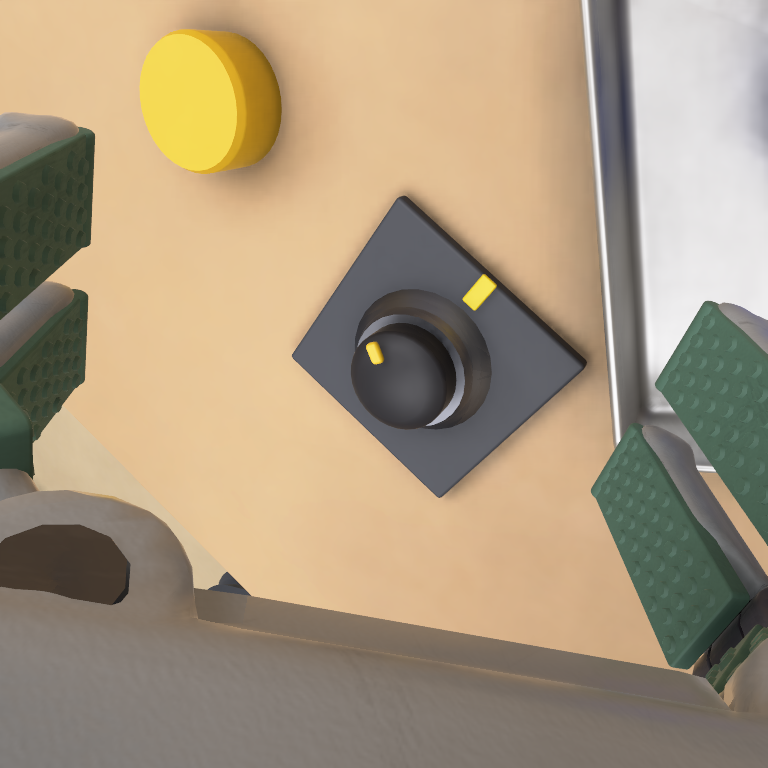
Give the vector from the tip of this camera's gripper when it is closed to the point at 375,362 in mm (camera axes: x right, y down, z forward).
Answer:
(-4, -1, 154)

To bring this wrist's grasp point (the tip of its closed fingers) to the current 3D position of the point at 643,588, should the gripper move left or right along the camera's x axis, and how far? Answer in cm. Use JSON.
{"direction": "right", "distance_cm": 4.9}

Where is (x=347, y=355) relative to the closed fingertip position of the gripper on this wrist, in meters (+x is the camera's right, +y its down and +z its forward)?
(-0.019, -0.006, 0.202)

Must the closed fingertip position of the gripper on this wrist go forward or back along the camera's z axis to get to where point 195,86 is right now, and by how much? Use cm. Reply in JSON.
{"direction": "forward", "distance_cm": 15.5}

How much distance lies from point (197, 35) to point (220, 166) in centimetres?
5.3

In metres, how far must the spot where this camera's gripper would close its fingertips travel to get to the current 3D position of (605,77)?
0.14

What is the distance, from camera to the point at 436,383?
0.28 metres

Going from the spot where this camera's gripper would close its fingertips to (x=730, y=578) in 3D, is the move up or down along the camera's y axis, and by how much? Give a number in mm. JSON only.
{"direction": "down", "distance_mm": 40}

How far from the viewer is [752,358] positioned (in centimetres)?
10.9

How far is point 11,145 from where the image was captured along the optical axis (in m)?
0.09

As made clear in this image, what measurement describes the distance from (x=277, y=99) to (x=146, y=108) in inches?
2.41

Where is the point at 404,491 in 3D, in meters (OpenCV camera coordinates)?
(0.011, 0.059, 0.360)

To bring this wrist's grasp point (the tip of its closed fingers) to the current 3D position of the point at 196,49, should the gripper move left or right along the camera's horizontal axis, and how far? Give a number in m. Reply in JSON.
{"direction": "left", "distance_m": 0.080}

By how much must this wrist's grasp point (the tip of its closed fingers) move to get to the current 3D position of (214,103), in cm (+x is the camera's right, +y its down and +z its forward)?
(-7.4, -11.3, 15.4)

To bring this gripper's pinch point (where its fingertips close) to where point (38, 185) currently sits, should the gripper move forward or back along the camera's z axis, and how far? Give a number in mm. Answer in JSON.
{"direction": "back", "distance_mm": 37}

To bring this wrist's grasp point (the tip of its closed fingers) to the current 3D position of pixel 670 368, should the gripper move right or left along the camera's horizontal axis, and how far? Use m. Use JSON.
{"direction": "right", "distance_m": 0.057}

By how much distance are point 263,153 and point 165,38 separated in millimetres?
62

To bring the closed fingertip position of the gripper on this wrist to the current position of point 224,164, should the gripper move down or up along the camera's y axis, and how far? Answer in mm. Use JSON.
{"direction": "up", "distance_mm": 91}

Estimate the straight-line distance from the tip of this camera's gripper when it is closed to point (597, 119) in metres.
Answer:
0.12

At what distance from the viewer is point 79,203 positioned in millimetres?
108
